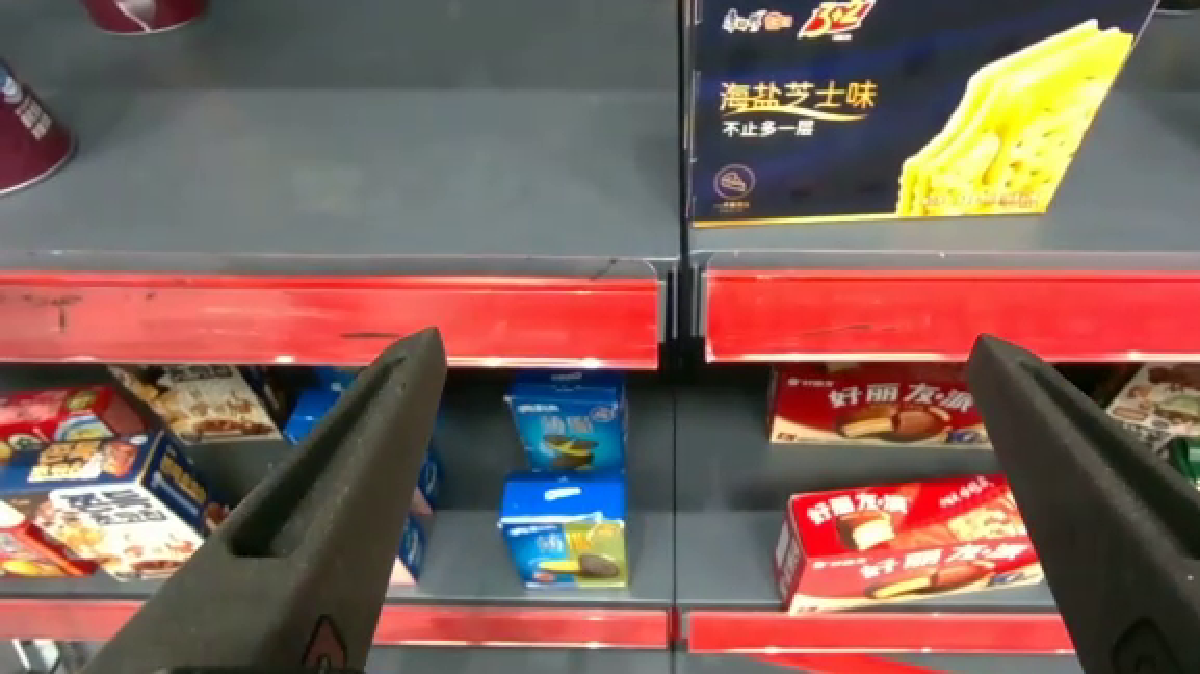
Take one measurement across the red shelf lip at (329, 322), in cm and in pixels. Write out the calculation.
Physical span: about 4.2 cm
Opposite edges: (329, 363), (331, 277)
Span in the image = sqrt((331 - 329)^2 + (363 - 277)^2) = 86 px
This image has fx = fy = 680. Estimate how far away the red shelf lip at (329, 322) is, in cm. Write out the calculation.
Distance = focal length * physical span / span in the image = 680 * 4.2 / 86 = 33.2 cm
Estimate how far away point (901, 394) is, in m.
0.644
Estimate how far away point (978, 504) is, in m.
0.552
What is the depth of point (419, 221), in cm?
32.5
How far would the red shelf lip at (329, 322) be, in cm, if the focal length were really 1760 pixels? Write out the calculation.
Distance = focal length * physical span / span in the image = 1760 * 4.2 / 86 = 86.0 cm
